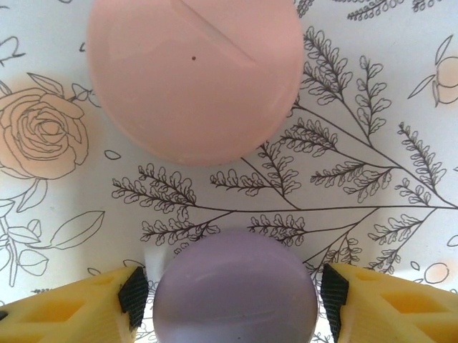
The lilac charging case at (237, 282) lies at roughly 3.0 inches from the camera.
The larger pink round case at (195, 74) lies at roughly 2.3 inches from the camera.
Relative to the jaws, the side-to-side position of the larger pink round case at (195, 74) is 0.3 inches left.
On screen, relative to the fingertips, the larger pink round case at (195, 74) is higher.
